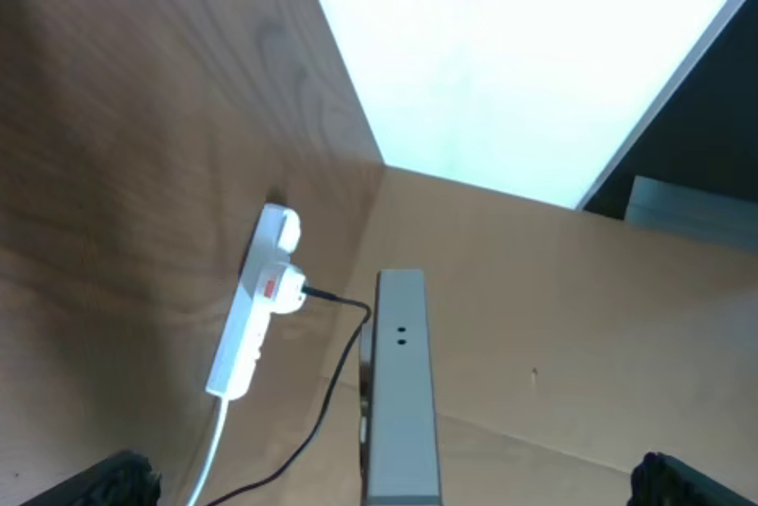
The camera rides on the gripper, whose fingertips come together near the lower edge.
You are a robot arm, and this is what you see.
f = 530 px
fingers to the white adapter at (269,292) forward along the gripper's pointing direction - 40.0 cm.
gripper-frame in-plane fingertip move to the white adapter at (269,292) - 12.8 cm to the left; 15.7 cm down.
